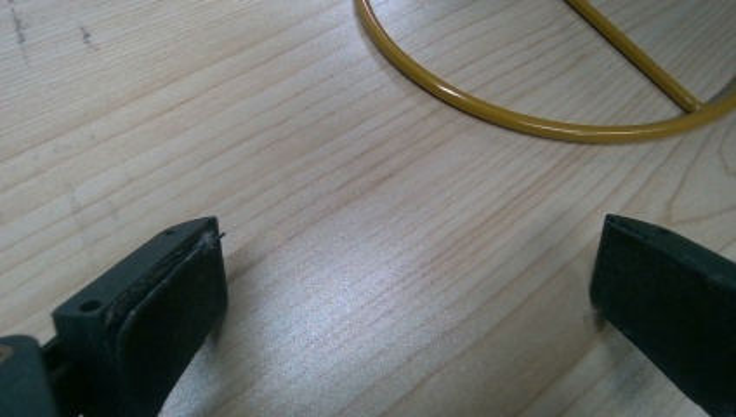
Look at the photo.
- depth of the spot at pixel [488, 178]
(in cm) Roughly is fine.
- 14 cm.
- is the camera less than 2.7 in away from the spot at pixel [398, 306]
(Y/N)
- N.
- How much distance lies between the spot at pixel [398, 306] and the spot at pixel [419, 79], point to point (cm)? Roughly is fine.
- 9 cm.
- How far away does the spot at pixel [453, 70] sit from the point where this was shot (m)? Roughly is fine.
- 0.16 m.
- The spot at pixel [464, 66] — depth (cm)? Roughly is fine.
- 16 cm.
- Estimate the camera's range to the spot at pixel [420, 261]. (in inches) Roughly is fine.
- 5 in.
